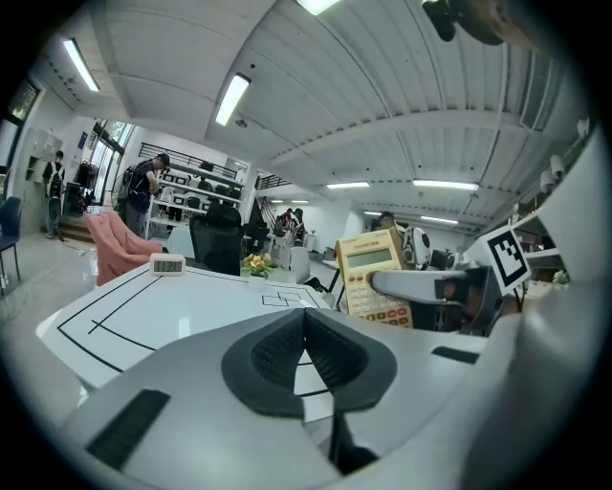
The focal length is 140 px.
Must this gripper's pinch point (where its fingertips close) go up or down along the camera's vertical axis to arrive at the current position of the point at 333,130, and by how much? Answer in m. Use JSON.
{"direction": "up", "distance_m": 1.972}

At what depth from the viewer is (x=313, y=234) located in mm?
5688

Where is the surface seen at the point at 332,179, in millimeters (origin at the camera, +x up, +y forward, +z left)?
(1891, 4198, -854)

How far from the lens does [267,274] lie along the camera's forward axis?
552 mm

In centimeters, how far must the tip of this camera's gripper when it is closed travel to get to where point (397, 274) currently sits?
8.9

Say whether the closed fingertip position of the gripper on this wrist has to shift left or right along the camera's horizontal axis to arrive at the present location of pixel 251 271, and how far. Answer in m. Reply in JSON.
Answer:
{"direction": "left", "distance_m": 0.210}

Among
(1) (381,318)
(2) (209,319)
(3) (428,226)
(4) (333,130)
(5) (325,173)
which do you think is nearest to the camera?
(1) (381,318)

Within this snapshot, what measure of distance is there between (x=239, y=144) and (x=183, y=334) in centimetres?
399.3

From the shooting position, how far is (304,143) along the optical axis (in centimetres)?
268.1

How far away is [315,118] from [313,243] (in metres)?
4.312

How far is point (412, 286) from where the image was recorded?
0.118 m

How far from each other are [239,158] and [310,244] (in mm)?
3813

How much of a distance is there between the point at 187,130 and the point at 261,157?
1.996m

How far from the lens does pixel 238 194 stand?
3.296 metres

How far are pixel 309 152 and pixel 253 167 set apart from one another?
165.9 cm

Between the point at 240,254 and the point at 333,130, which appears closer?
the point at 240,254

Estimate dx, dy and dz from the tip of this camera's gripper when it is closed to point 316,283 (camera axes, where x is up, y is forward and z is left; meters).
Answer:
(-0.401, 1.369, -0.113)

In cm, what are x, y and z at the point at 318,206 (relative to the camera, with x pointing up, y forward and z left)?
(137.4, 561.6, -57.0)

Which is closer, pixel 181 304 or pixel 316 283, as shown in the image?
pixel 181 304

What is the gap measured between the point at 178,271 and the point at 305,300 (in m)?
0.529

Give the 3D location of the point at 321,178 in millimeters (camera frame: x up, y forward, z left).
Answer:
(1938, 4255, -535)

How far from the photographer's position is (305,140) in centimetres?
257.1

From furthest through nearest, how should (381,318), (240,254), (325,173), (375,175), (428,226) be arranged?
(428,226) > (325,173) > (375,175) > (240,254) > (381,318)

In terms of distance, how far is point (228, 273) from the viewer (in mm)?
1152

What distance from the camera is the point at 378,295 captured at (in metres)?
0.138

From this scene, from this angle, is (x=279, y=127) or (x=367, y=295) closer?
(x=367, y=295)

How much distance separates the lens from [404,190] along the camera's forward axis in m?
3.586
